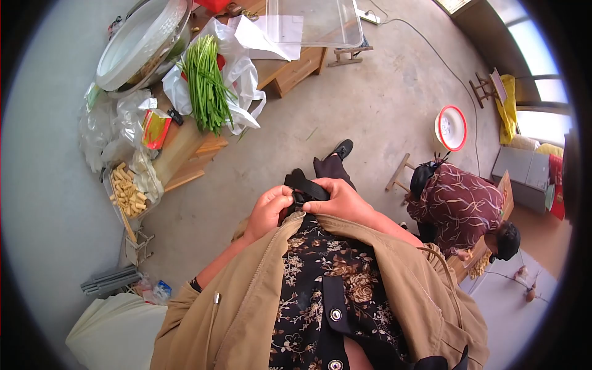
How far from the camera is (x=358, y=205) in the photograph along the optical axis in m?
0.305

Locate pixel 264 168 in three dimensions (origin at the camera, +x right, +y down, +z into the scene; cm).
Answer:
(-16.2, -5.8, 129.5)

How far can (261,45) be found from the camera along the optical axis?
0.422m

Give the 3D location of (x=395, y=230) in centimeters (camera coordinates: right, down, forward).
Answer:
(19.3, 9.5, 29.3)

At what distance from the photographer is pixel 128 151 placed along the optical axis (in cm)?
56.1

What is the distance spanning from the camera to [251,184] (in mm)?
1324

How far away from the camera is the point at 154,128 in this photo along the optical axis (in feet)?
1.611

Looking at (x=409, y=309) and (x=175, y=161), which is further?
(x=175, y=161)

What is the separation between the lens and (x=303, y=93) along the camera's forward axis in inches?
47.07

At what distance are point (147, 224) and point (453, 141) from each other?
2931mm

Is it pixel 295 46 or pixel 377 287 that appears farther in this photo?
pixel 295 46

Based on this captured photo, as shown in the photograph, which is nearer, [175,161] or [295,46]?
[295,46]

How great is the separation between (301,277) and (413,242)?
0.800 ft

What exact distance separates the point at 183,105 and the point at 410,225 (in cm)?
166.5

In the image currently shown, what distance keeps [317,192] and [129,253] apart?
6.524 ft

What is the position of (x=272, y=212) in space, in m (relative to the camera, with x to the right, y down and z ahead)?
(-0.025, 0.056, 0.303)

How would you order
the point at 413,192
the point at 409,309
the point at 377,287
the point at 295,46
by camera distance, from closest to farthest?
1. the point at 409,309
2. the point at 377,287
3. the point at 295,46
4. the point at 413,192

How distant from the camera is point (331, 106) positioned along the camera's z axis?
1.190 metres

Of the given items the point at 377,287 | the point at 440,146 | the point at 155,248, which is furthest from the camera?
the point at 155,248

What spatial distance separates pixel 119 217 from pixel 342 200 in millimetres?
900

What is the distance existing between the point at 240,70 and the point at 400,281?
56.6cm

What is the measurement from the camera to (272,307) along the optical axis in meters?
0.140

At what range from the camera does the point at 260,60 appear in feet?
1.671
